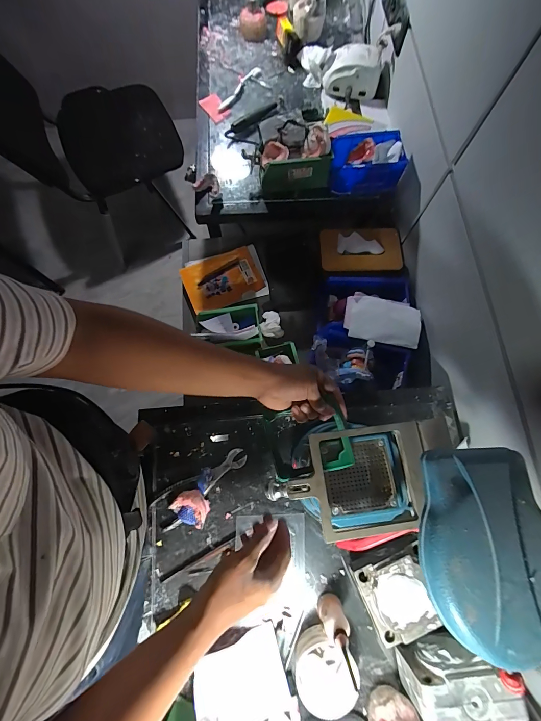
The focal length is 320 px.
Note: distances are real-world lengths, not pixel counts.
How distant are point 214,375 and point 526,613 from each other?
41.1 centimetres

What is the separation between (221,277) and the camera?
0.899m

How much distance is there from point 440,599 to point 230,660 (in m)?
0.376

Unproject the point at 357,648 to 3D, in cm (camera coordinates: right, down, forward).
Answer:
(14.5, 48.5, 54.4)

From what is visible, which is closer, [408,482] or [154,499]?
[408,482]

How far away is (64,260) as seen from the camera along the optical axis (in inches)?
61.17

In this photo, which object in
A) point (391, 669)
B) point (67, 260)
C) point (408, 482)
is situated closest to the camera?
point (408, 482)

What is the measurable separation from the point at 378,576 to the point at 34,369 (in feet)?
1.804

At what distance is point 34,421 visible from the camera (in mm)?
346

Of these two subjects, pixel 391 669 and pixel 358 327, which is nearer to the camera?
pixel 391 669

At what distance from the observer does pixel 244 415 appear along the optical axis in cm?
64.4

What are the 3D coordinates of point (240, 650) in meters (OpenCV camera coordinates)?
(-0.048, 0.464, 0.516)

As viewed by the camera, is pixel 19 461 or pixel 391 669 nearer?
pixel 19 461

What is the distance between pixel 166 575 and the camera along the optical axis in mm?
566

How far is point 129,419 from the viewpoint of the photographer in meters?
0.639

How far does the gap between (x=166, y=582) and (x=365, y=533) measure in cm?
37.4

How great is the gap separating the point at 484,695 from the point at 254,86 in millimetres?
1309

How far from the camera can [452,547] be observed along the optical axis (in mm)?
324

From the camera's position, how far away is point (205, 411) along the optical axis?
647 mm

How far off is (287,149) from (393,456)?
693mm

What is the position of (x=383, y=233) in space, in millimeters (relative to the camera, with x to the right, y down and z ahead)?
(288, -326, 828)

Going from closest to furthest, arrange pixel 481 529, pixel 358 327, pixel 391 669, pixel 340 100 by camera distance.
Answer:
1. pixel 481 529
2. pixel 391 669
3. pixel 358 327
4. pixel 340 100

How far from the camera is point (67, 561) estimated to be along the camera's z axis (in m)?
0.279
